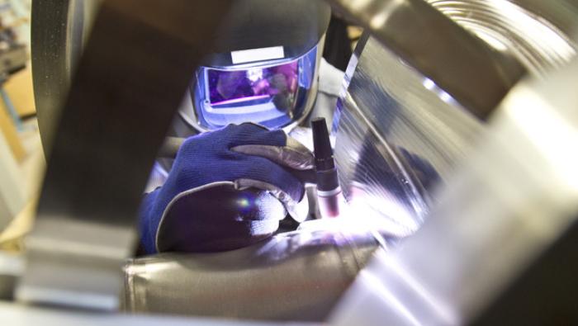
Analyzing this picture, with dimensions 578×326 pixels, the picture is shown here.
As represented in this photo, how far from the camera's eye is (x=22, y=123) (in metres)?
1.75

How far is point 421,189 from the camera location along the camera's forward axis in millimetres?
400

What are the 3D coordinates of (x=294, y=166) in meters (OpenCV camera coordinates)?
(0.01, 0.00, 0.55)

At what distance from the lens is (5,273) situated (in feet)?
0.69

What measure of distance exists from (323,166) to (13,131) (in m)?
1.32

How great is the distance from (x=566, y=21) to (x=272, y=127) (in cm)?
55

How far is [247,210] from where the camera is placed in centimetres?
48

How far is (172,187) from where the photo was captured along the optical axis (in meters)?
0.51

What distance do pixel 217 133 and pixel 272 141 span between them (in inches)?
2.4

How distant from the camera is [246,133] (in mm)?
540

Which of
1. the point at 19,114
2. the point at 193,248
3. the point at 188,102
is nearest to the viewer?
the point at 193,248

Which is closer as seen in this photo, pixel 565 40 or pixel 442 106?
pixel 565 40

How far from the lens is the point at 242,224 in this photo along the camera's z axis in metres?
0.48

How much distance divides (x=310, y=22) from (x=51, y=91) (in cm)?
32

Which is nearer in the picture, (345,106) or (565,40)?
(565,40)

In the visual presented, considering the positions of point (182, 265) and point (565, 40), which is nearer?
point (565, 40)

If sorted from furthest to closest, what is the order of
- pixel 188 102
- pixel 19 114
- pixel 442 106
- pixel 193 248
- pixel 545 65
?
1. pixel 19 114
2. pixel 188 102
3. pixel 193 248
4. pixel 442 106
5. pixel 545 65

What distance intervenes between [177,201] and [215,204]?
0.03m

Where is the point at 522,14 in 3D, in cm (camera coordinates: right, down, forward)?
(14, -9, 33)

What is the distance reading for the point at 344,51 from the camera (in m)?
0.86

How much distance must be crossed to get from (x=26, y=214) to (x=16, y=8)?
1090 mm

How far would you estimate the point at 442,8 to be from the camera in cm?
40

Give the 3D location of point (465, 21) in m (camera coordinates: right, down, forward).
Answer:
(0.12, -0.10, 0.38)
